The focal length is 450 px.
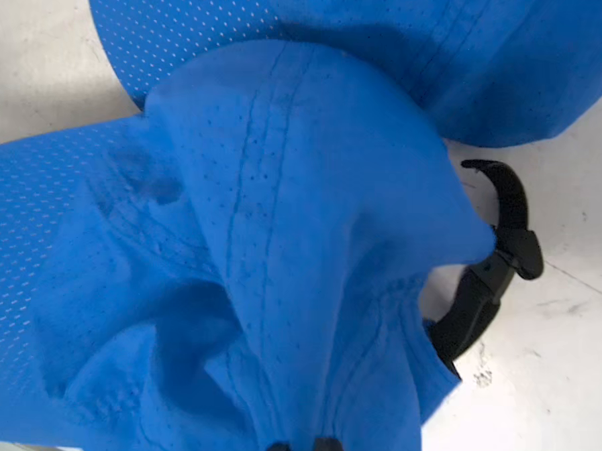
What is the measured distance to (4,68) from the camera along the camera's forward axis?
26.7 cm

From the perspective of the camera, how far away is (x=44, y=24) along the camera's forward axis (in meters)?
0.254

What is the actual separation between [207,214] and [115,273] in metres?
0.062

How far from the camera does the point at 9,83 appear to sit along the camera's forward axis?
0.267 meters

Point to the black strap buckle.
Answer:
(492,259)

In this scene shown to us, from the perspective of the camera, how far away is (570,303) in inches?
7.35

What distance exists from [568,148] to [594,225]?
31 mm

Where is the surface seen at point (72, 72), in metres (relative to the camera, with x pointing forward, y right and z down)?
(0.252, -0.129, -0.081)

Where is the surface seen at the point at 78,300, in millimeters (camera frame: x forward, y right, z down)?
(163, -80, 25)

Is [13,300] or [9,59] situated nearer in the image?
[13,300]

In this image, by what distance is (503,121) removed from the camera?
0.514 ft

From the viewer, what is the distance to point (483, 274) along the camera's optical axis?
18.5cm

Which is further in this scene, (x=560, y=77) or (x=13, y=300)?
(x=13, y=300)

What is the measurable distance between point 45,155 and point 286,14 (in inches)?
4.17

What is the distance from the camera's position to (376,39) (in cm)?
14.1

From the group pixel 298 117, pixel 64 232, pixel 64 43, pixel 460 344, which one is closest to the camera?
pixel 298 117

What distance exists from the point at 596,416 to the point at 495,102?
13.2 cm

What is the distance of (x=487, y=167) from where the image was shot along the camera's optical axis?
18.8cm
